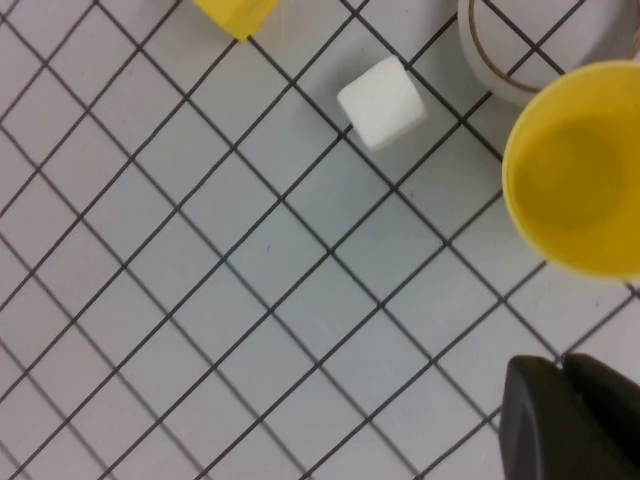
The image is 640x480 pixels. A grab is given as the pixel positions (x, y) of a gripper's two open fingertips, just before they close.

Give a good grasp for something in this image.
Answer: [[341, 141], [434, 78]]

